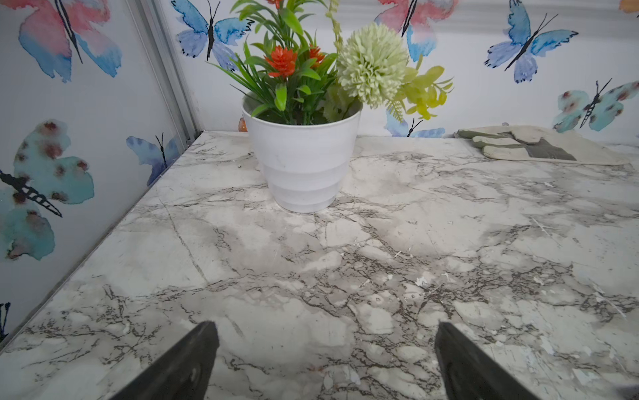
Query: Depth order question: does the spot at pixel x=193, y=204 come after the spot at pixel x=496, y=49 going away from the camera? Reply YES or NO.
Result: NO.
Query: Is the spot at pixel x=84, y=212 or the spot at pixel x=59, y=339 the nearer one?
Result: Of the spot at pixel x=59, y=339 and the spot at pixel x=84, y=212, the one nearer the lens is the spot at pixel x=59, y=339.
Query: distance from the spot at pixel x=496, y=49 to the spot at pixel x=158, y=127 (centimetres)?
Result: In the real scene, the spot at pixel x=496, y=49 and the spot at pixel x=158, y=127 are separated by 62.6 centimeters, point to point.
